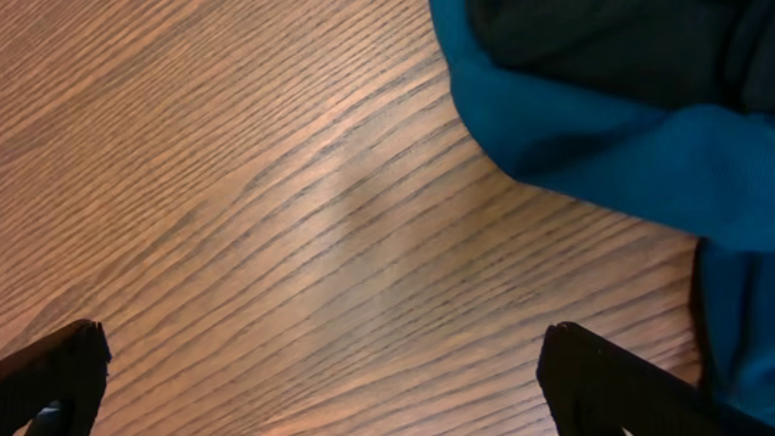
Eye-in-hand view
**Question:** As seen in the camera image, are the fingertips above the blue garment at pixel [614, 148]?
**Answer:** No.

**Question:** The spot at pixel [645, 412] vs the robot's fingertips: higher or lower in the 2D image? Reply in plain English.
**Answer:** The spot at pixel [645, 412] is lower in the 2D image.

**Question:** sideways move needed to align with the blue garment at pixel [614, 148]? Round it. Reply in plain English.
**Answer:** Around 4 inches to the right.

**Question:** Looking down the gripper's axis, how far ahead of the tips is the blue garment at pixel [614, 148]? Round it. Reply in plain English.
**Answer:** Close to 3 inches.

